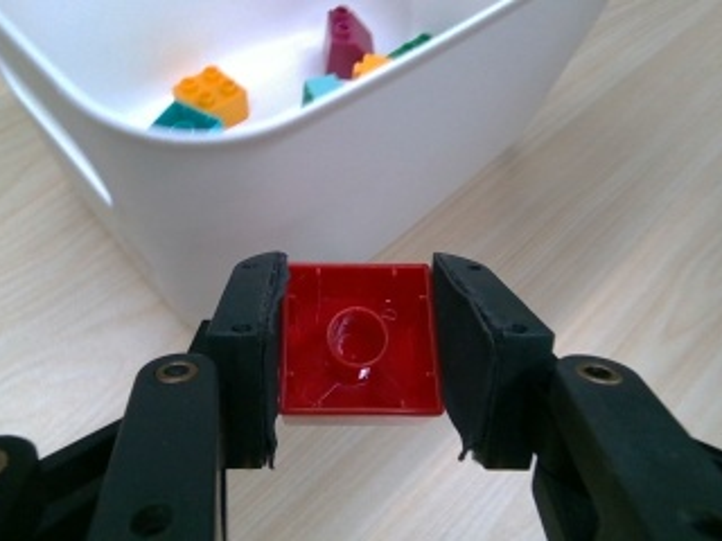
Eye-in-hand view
Measured from the camera, the farther of pixel (247, 291) and pixel (402, 519) is pixel (402, 519).
The distance between the lens and pixel (592, 215) is 11.9 inches.
When the red brick @ (357, 350) and pixel (386, 136) are compared by distance to the camera, the closer is the red brick @ (357, 350).
The 3D distance between pixel (402, 519) and the red brick @ (357, 350) comes to 5.7 inches.
The real-world distance between pixel (386, 136) and pixel (562, 377) is approximately 4.0 inches.
The real-world distance between pixel (247, 291) and pixel (592, 215) is approximately 10.6 inches.
Straight-line distance, pixel (492, 303) to pixel (238, 300): 1.7 inches.
The distance between the lens and pixel (238, 300) is 3.2 inches.
